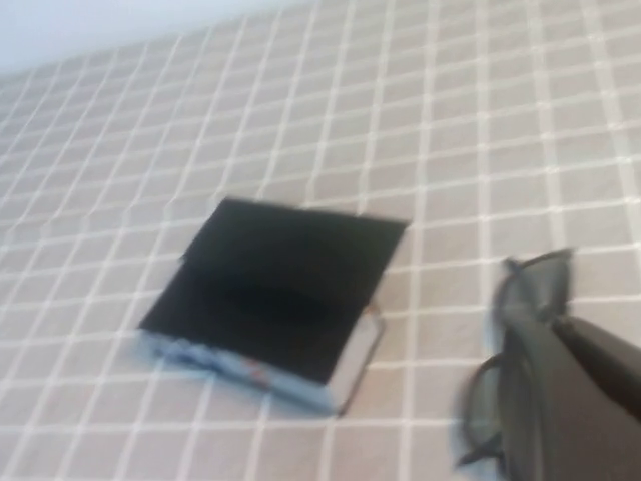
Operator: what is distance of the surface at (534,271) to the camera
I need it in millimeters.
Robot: The surface at (534,271) sits about 406 millimeters away.
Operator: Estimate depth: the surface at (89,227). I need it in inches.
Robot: Estimated at 24.1 inches.
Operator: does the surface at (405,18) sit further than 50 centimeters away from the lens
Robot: Yes.
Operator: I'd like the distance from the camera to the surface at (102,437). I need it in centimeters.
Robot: I'd estimate 43.5 centimeters.
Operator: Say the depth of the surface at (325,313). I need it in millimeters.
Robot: That's 397 millimeters.
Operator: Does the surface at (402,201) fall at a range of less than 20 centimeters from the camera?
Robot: No.
